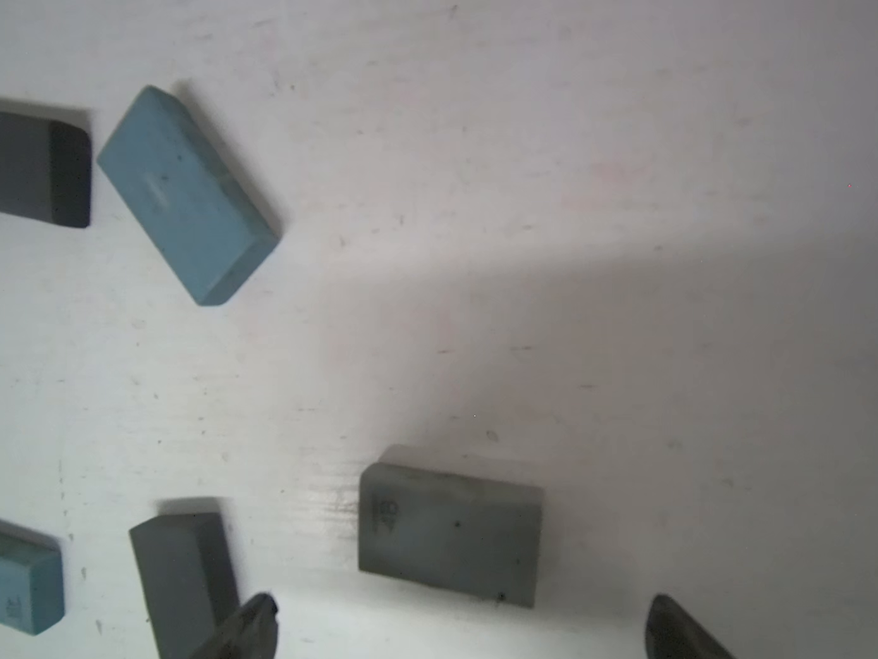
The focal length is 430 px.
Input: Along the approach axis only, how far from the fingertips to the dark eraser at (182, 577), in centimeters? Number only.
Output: 2.1
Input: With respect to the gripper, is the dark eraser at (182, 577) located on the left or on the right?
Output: left
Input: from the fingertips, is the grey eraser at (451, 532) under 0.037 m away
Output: Yes.
